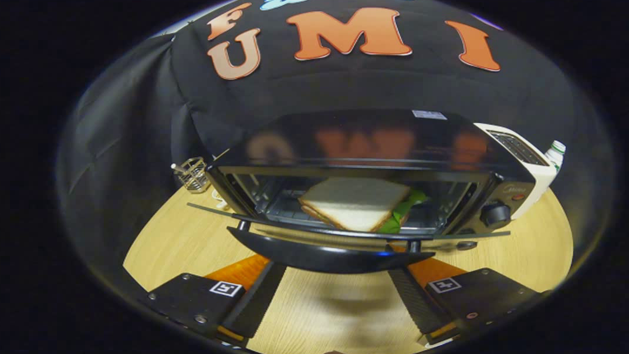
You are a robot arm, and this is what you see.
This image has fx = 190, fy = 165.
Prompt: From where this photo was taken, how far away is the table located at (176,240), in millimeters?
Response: Approximately 401 millimeters.

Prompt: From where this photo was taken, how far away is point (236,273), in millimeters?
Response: Approximately 99 millimeters.

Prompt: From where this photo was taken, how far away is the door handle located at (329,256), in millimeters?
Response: Approximately 88 millimeters.

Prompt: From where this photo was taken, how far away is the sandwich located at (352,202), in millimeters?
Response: Approximately 251 millimeters.

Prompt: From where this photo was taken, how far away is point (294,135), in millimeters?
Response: Approximately 259 millimeters.

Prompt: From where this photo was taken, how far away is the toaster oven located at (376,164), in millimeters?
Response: Approximately 160 millimeters.

